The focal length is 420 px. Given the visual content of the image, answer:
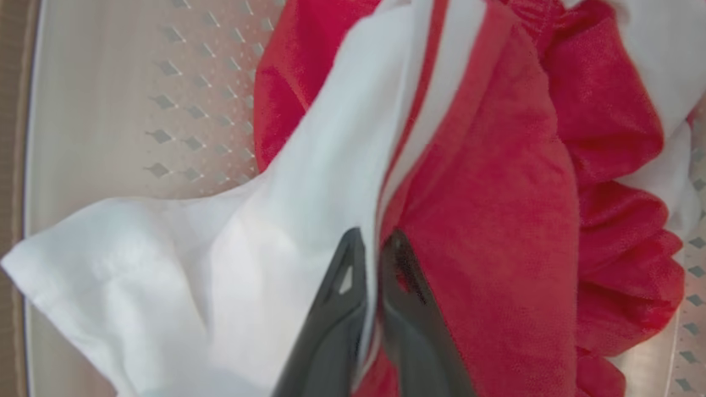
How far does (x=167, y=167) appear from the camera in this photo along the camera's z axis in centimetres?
15.1

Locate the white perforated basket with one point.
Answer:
(99, 53)

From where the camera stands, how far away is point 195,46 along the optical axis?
15.3 cm

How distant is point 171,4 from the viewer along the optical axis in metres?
0.14

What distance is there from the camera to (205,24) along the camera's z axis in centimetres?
15.4

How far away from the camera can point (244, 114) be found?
0.18 metres

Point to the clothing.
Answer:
[499, 206]

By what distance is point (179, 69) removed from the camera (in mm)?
149

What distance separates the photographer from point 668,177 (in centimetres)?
15.8

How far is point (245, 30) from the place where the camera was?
0.554 ft
